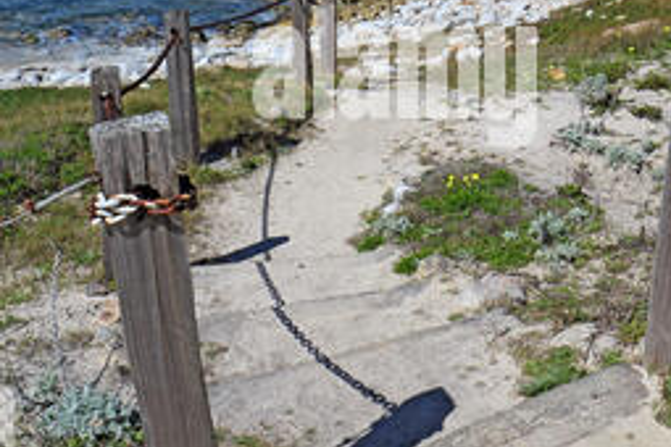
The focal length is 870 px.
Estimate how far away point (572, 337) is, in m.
5.428
